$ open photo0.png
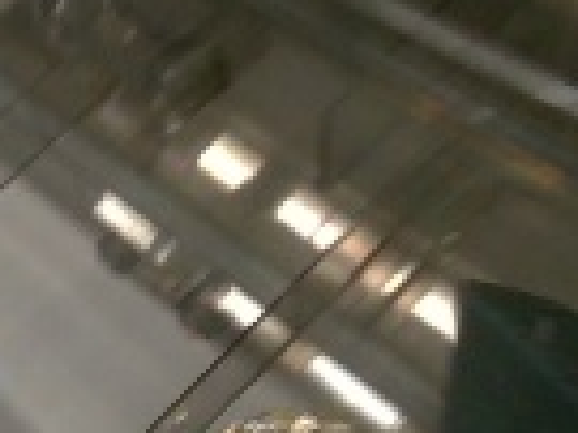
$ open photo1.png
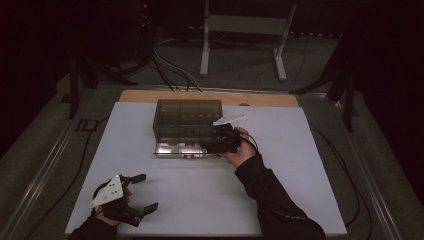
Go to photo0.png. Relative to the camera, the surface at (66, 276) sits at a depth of 9 inches.
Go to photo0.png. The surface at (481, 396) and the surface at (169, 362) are 5 inches apart.
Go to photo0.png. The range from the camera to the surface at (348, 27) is 5 inches.
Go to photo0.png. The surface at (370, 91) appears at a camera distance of 5 inches.
